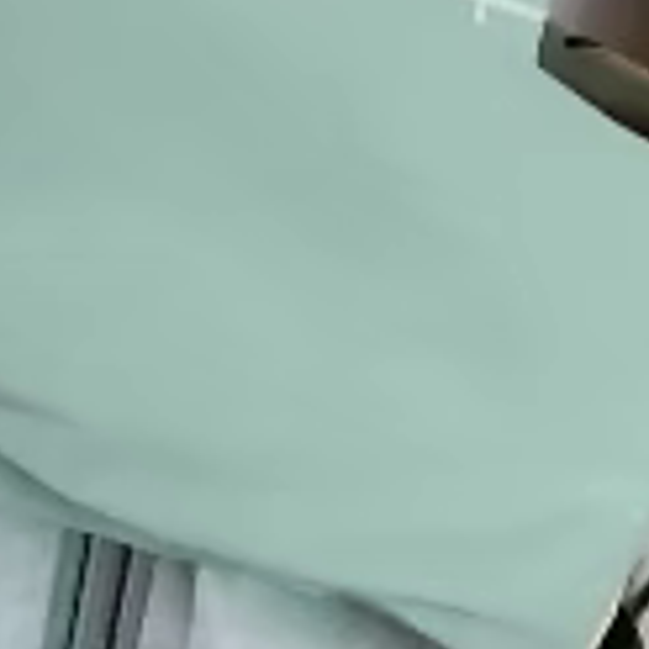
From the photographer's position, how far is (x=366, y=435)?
420mm

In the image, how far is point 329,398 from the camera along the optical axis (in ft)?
1.365

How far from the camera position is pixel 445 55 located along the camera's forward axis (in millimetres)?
413

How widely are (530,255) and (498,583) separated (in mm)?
117

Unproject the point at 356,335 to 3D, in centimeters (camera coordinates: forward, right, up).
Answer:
(42.0, 1.1, -0.4)

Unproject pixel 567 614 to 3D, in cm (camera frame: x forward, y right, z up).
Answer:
(43.9, 9.0, -10.7)

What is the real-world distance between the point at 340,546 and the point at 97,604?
9.4 cm

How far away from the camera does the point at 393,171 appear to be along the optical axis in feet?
1.363

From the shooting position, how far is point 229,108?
40.6 centimetres

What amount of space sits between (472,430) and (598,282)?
0.226 feet

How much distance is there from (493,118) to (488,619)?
0.581 feet

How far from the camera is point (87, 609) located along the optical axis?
0.433 meters

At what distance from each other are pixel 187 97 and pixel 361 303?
0.089 meters

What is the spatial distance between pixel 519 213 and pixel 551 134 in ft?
0.093

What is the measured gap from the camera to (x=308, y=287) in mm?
417

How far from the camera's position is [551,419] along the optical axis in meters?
0.435

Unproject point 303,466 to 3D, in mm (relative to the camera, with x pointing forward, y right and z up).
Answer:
(417, -7, -49)

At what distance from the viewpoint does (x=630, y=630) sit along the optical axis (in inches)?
18.38
